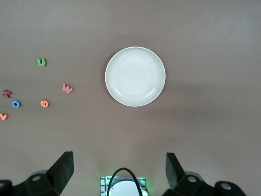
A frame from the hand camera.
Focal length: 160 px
TCP correction for the beige plate at pixel [135, 77] - 3 cm to the right, then 9 cm up.
